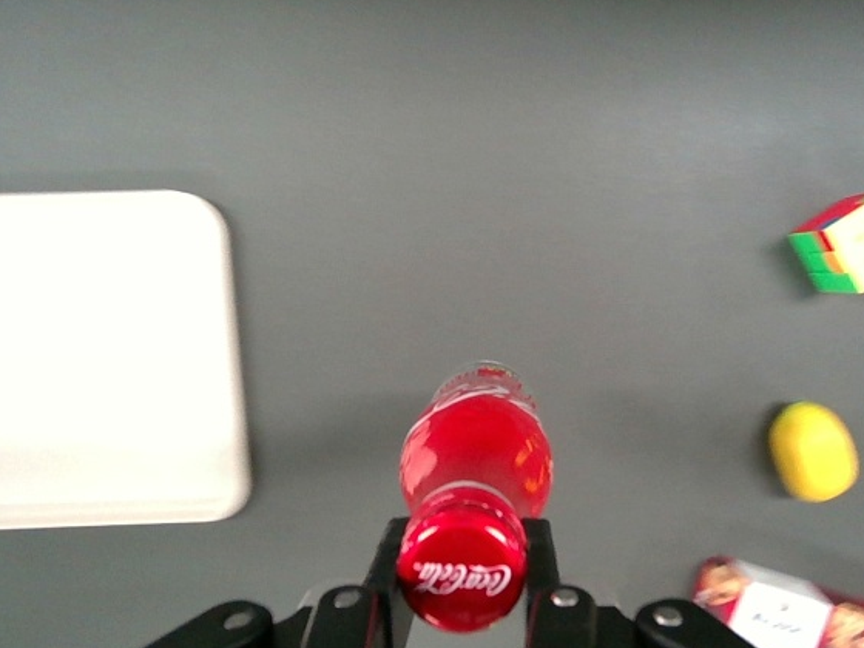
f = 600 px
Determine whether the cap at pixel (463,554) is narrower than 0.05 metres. Yes.
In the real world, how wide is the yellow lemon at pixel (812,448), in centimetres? 6.3 centimetres.
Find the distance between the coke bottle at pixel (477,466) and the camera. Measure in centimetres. 16.4 centimetres.
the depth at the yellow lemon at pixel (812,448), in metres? 0.452 metres.
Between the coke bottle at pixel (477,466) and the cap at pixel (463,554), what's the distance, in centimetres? 4.2 centimetres.
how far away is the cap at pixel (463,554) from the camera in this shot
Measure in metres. 0.124 metres.
